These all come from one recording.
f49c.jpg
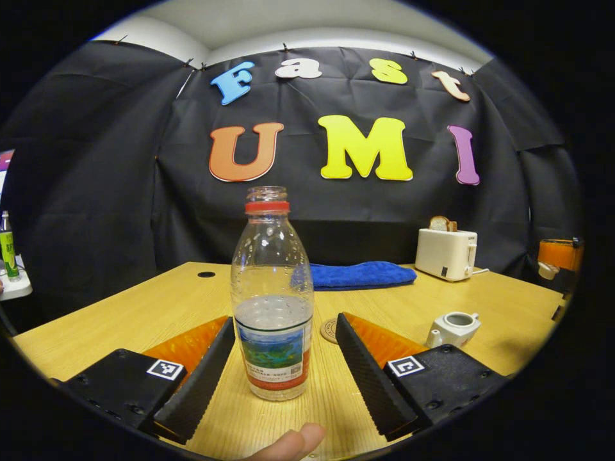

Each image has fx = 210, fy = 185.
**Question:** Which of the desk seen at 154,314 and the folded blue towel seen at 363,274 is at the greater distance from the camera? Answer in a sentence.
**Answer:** The folded blue towel is more distant.

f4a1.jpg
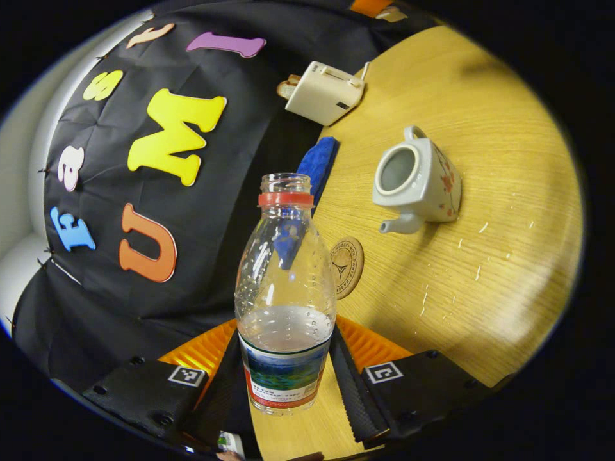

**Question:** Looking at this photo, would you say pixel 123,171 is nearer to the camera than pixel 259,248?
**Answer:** no

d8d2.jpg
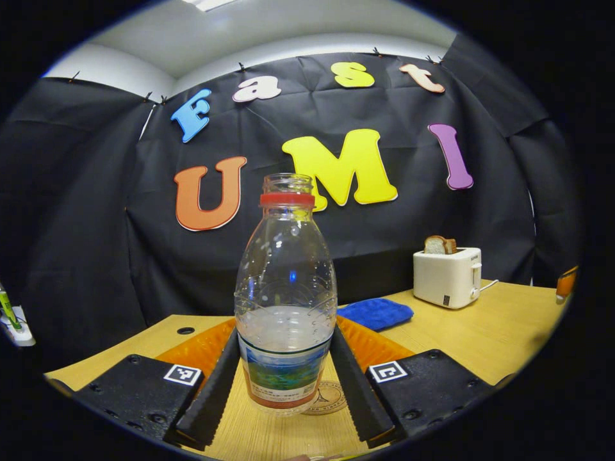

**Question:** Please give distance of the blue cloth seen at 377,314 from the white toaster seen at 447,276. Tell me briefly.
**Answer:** approx 0.198 m

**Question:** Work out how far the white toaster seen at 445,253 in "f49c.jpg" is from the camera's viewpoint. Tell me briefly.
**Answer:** Roughly 0.483 m.

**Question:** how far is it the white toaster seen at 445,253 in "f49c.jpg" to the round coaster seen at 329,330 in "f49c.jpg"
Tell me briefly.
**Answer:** Roughly 0.432 m in a straight line.

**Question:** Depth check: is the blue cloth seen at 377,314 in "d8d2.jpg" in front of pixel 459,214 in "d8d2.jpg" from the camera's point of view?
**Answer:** yes

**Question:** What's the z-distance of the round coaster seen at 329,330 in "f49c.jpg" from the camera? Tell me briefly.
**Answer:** 0.268 m or so.

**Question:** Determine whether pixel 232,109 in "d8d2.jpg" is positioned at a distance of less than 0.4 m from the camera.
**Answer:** no

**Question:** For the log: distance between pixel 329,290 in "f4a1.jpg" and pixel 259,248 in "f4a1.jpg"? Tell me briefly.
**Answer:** Around 0.044 m.

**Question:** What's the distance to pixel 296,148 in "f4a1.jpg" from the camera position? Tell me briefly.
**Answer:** Estimated at 0.585 m.

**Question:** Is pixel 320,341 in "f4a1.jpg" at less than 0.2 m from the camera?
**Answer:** yes

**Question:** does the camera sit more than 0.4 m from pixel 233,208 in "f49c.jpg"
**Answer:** yes

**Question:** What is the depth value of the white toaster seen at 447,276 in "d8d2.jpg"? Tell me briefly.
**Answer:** Somewhere near 0.393 m.

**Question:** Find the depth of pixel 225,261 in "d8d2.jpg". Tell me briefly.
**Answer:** Approximately 0.580 m.

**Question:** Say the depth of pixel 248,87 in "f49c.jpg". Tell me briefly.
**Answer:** Estimated at 0.681 m.

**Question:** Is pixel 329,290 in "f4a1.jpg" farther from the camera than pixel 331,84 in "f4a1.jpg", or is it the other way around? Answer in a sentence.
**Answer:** Pixel 331,84 in "f4a1.jpg" is further away.

